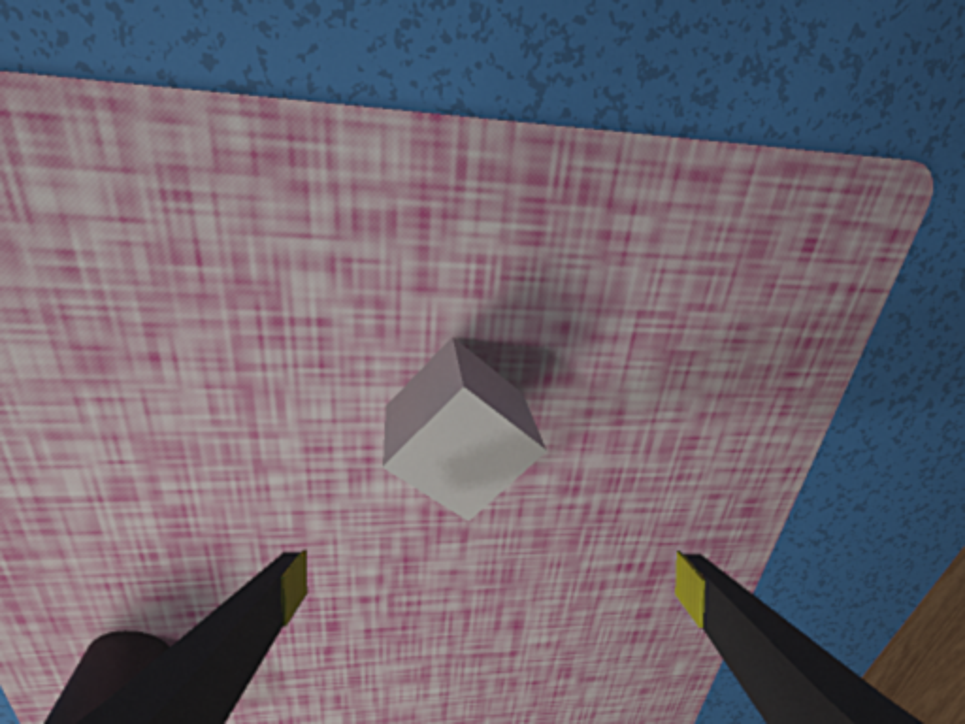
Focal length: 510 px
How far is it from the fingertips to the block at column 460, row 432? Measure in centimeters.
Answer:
About 5.5 centimeters.
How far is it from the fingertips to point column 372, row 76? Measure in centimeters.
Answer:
About 15.9 centimeters.
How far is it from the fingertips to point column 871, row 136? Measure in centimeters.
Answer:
About 21.9 centimeters.
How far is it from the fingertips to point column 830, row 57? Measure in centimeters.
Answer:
About 21.4 centimeters.
